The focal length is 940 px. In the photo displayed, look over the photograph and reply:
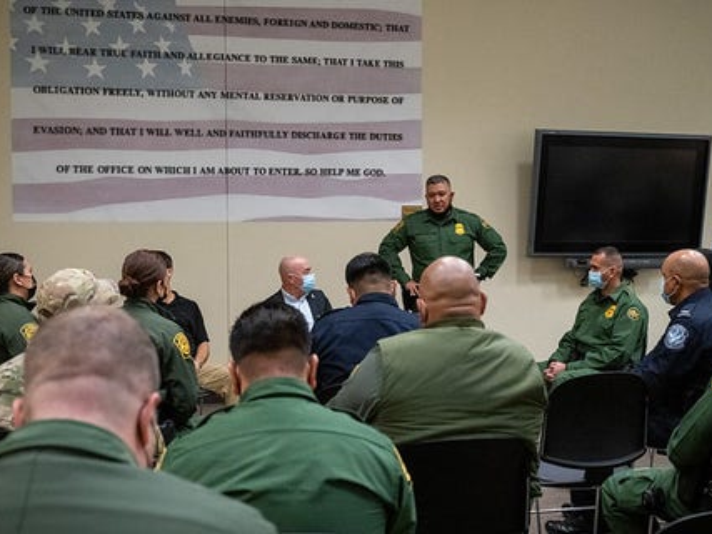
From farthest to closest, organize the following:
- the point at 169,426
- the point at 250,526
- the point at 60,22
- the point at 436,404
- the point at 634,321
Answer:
the point at 60,22
the point at 634,321
the point at 169,426
the point at 436,404
the point at 250,526

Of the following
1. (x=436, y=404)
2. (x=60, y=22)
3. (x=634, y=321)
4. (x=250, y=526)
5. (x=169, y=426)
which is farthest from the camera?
(x=60, y=22)

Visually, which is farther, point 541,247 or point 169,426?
point 541,247

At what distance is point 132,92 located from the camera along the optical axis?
6377mm

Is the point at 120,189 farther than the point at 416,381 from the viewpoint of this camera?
Yes

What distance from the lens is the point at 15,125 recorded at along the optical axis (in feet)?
20.4

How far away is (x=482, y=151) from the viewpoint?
7.06 m

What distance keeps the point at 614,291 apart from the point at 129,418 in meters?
4.21

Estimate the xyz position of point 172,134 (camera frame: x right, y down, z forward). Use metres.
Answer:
(-1.27, -0.92, 6.47)

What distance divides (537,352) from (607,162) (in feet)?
5.11

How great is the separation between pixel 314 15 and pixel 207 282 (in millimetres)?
2041

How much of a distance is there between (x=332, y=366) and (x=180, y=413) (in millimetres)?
591

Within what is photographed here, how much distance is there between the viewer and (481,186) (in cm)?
706

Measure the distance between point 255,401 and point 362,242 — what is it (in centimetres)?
506

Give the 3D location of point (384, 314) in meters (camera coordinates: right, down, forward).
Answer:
(0.11, 0.19, 3.65)

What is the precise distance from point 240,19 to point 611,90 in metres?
2.92

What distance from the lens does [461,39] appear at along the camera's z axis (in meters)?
6.97

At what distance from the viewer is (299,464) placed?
1.68 m

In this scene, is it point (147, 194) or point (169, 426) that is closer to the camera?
point (169, 426)

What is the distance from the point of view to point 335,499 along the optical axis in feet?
5.52

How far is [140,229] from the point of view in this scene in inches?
254

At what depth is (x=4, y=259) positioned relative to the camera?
4056 millimetres

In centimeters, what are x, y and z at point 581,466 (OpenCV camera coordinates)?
(88, 78, 364)
